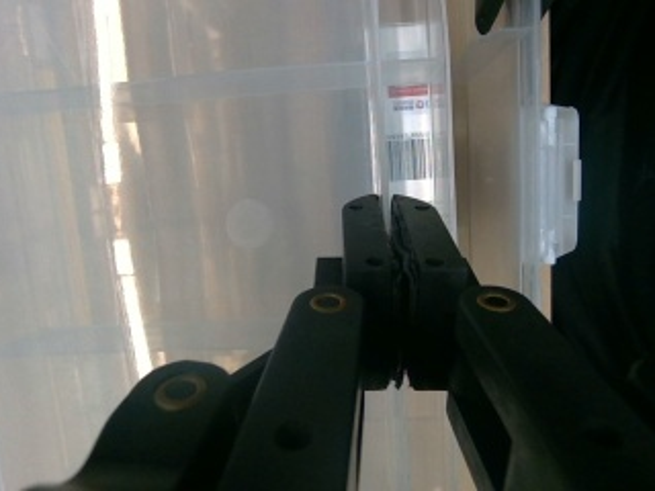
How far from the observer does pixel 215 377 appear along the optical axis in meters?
0.065

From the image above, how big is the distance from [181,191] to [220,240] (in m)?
0.028

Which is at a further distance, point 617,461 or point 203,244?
point 203,244

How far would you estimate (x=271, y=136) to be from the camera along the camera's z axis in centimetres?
19.8

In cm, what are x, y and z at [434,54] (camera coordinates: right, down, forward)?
(4.4, -7.8, 17.8)

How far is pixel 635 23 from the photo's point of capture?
25.9 cm

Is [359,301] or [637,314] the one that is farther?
[637,314]

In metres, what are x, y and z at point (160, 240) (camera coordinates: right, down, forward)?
(-0.077, -0.002, 0.210)

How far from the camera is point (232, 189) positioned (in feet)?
0.669

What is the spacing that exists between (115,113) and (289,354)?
0.177 meters

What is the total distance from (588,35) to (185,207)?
27.5 centimetres

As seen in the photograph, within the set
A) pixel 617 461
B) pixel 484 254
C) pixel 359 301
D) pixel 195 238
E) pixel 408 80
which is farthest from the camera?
pixel 484 254

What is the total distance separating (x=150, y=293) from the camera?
215mm

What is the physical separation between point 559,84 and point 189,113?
24.3 centimetres

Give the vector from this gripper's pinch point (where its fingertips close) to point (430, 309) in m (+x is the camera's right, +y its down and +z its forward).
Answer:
(0.009, 0.017, -0.021)

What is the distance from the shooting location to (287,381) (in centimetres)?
6.2

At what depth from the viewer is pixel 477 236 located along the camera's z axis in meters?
0.260

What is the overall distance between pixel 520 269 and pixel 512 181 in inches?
1.55

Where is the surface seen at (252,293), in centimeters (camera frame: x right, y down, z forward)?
(-3.5, 2.3, 21.3)

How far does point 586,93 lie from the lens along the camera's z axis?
0.913ft

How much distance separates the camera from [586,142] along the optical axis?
276 mm

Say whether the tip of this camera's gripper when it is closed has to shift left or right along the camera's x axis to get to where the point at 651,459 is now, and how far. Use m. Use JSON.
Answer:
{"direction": "right", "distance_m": 0.024}

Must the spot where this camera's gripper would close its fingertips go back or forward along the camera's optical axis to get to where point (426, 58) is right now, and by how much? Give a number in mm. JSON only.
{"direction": "forward", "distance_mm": 72}

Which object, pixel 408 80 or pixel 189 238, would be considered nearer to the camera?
pixel 408 80

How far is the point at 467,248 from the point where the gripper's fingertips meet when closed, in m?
0.178

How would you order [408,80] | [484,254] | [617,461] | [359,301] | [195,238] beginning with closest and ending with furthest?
[617,461]
[359,301]
[408,80]
[195,238]
[484,254]

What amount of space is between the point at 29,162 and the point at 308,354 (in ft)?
0.658
